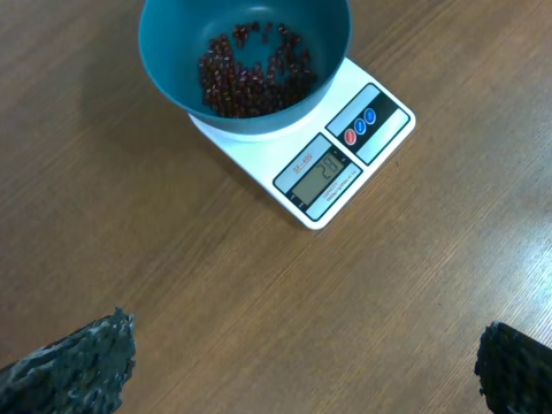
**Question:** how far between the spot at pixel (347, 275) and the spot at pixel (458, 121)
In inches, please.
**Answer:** 7.6 inches

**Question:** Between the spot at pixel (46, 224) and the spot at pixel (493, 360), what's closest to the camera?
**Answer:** the spot at pixel (493, 360)

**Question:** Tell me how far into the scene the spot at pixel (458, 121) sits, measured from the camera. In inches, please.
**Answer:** 14.3 inches

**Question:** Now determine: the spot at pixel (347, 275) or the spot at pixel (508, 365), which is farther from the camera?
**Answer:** the spot at pixel (347, 275)

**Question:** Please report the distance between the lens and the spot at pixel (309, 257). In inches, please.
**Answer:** 13.6 inches

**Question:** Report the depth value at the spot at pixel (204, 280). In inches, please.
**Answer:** 13.9 inches

